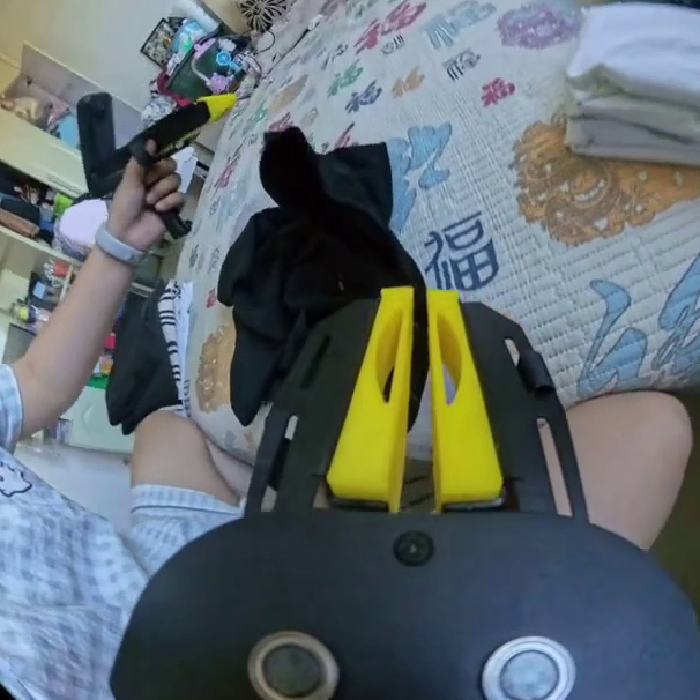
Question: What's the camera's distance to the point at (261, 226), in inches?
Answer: 18.5 in

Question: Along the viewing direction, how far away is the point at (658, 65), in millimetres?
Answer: 92 mm

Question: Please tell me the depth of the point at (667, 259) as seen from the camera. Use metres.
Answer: 0.148 m

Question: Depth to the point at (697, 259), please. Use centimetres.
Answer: 13.2 cm

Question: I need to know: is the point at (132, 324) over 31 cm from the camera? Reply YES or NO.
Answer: YES

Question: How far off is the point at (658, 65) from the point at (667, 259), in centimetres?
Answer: 14.6 cm

